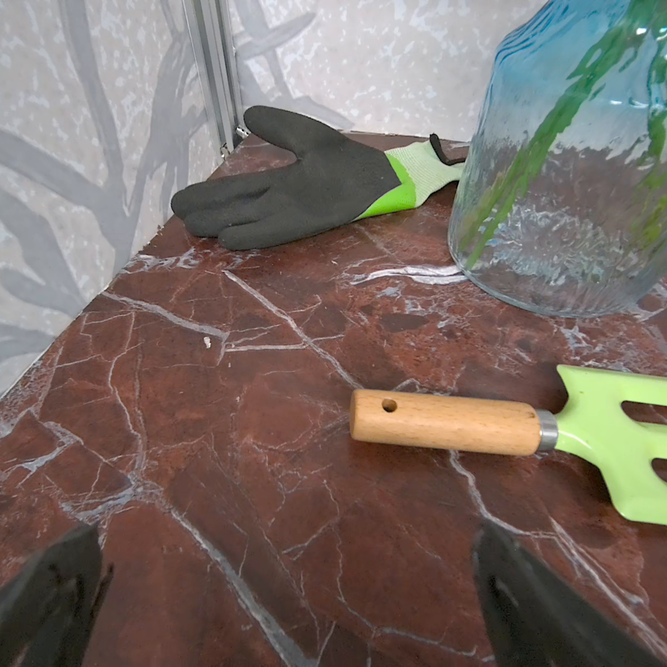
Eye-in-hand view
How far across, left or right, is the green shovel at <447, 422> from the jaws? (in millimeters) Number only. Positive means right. 71
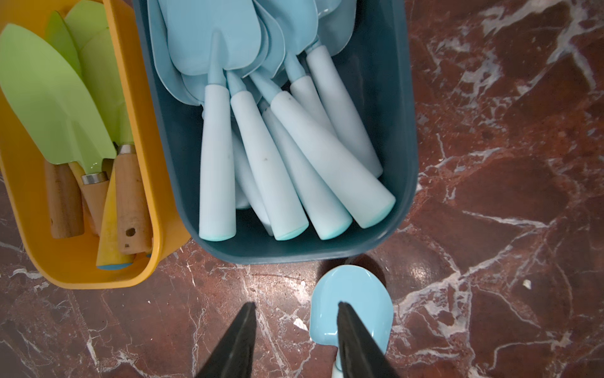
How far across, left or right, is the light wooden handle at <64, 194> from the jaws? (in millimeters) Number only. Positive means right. -224
